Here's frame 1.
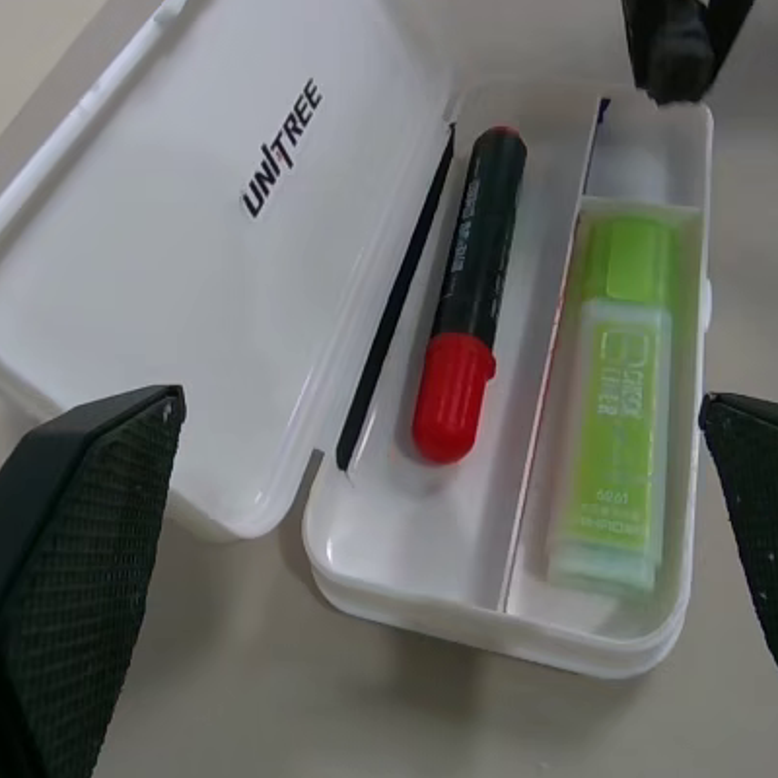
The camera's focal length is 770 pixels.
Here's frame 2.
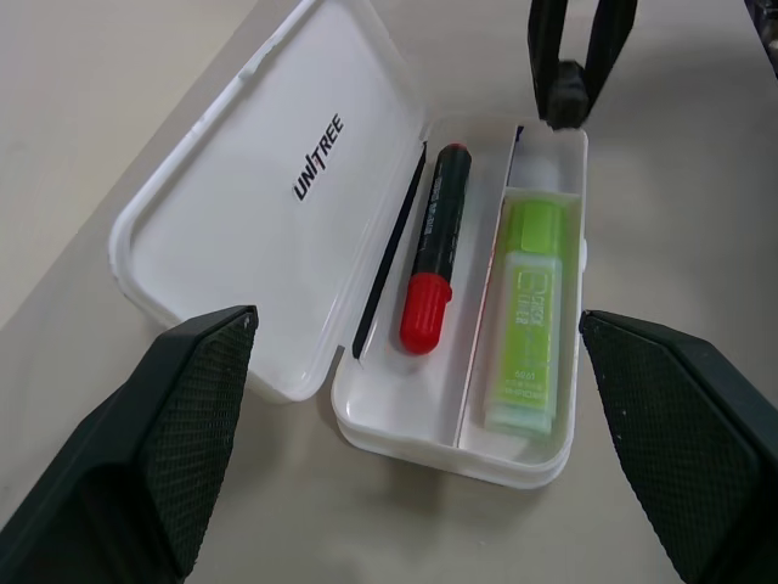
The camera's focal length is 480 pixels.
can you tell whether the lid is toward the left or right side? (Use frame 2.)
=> left
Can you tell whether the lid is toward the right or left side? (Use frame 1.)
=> left
